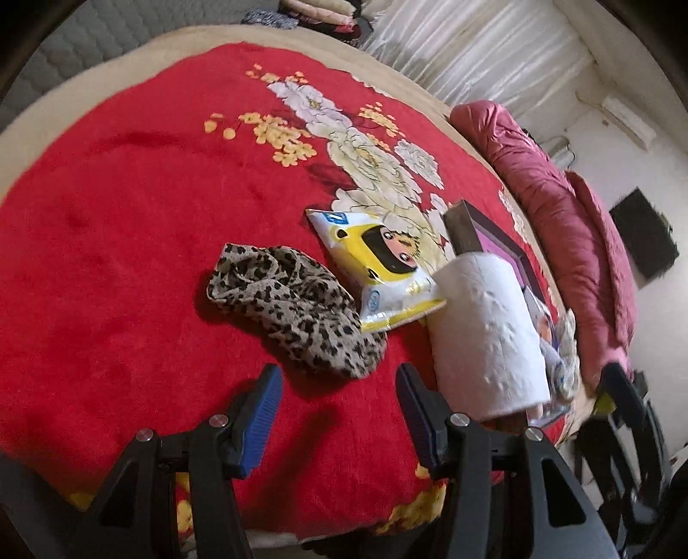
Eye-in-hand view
The white paper roll at x=486, y=330 to point x=564, y=290, how far (cm)?
=> 77.1
The red flowered blanket at x=129, y=257 to the leopard-print cloth at x=292, y=309, how far (cm)?
=> 10.2
The dark pink quilt at x=559, y=223 to point x=506, y=250, how far (cm)?
=> 56.8
